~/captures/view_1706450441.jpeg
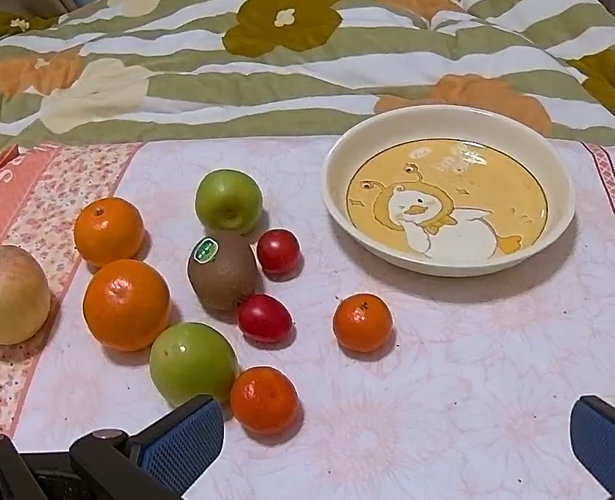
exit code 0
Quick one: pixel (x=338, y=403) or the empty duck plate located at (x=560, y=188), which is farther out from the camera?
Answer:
the empty duck plate located at (x=560, y=188)
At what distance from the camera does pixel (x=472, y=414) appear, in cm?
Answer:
30.4 centimeters
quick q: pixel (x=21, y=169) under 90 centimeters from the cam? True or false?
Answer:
true
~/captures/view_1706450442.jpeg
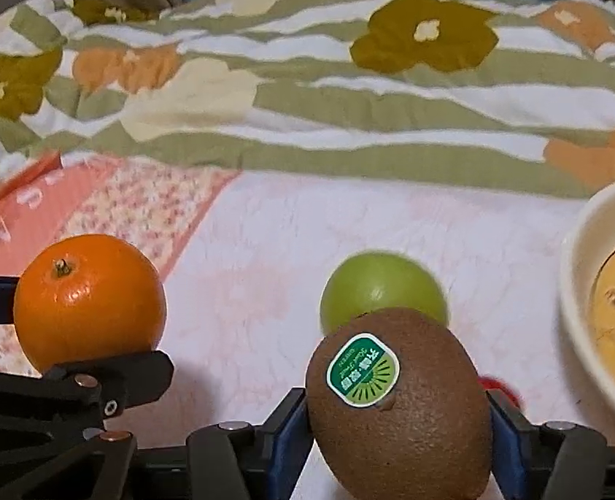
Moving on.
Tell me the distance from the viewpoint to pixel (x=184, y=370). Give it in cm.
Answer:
25.2 centimeters
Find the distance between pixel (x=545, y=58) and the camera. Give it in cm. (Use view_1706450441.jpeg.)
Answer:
87.7 centimeters
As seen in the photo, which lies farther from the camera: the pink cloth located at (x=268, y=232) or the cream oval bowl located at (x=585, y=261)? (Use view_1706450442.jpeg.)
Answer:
the pink cloth
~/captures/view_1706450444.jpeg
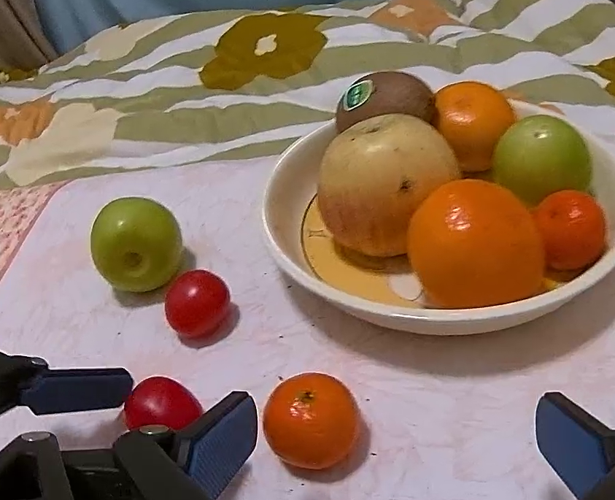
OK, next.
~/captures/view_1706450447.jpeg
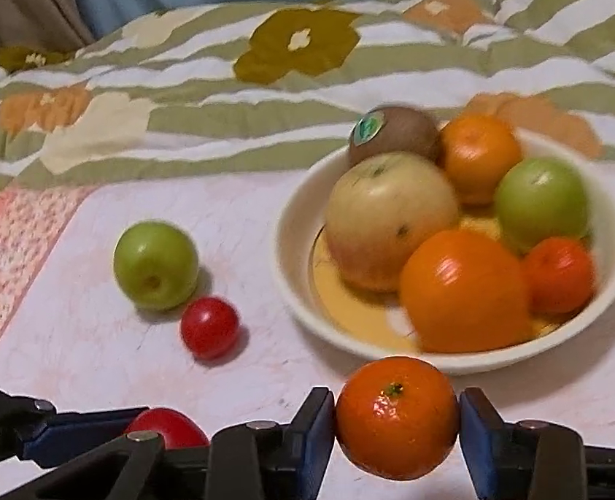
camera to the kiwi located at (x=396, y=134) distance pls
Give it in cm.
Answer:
30.6 centimeters
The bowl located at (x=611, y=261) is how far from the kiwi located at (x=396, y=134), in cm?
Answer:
13.9 centimeters
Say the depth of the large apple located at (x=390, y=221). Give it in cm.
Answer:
25.8 centimeters
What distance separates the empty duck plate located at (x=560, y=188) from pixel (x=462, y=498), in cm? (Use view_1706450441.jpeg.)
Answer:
25.6 centimeters
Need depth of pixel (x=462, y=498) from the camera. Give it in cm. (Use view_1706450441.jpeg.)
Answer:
26.9 centimeters
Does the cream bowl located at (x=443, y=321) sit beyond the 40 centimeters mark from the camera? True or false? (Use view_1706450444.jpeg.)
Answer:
false
